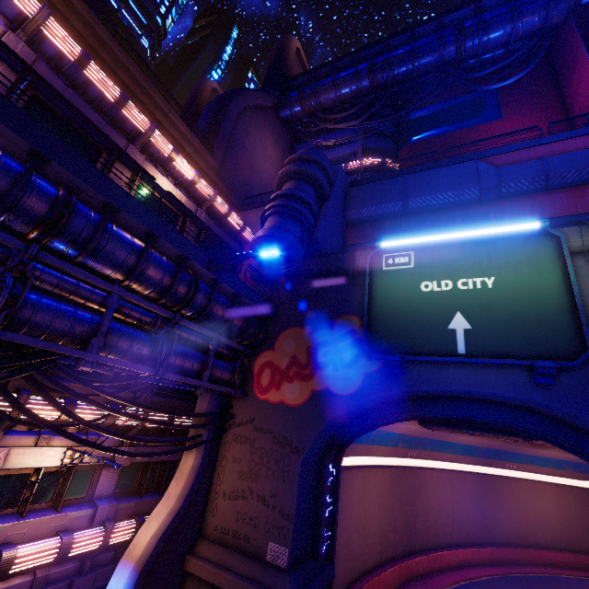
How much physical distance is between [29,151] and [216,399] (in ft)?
38.6

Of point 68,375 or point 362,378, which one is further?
point 362,378

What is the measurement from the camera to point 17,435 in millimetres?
10633

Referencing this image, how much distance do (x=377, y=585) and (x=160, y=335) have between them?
22.6 m

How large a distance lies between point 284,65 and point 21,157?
39.0 meters

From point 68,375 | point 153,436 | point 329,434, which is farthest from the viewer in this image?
point 153,436

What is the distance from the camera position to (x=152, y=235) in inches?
398

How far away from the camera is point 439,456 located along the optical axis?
2933 centimetres

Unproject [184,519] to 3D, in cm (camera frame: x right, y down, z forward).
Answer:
(-478, 978, 1280)

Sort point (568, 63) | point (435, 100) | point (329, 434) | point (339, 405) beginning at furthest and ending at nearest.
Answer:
point (435, 100) → point (568, 63) → point (329, 434) → point (339, 405)

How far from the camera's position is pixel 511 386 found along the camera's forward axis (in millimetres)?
10930

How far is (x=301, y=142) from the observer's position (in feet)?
127

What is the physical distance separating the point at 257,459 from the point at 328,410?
4156 mm

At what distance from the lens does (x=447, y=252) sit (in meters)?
13.4

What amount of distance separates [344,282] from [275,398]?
6.95m

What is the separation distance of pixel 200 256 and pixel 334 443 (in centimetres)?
1137

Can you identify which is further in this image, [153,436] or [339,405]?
[153,436]

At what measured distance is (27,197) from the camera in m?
7.27

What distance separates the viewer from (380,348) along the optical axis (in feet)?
42.4

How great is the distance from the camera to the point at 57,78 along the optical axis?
12.1 metres

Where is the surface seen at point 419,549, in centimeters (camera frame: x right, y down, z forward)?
(1069, 2188, 2523)

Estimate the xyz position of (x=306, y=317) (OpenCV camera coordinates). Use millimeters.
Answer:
(673, 1271, 15945)

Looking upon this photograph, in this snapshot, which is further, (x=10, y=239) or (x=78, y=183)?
(x=78, y=183)
